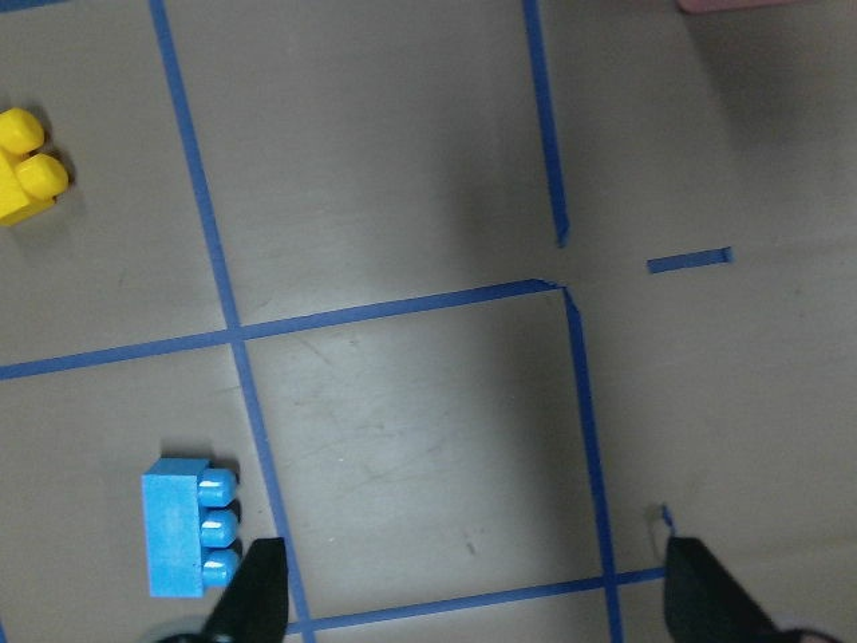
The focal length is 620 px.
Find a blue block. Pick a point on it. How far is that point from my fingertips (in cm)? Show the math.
Where the fingertips would meet: at (480, 546), depth ≈ 16.0 cm
Blue block: at (189, 536), depth ≈ 43.7 cm
Forward = object depth - fingertip depth = 43.7 - 16.0 = 27.7 cm
Right of the fingertips ≈ -18.3 cm
Down from the fingertips ≈ 9.2 cm
Distance = √(forward² + right² + down²) = √(27.7² + (-18.3)² + 9.2²) = 34.5 cm
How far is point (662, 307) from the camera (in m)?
0.444
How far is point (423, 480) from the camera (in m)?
0.466
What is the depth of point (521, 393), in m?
0.454
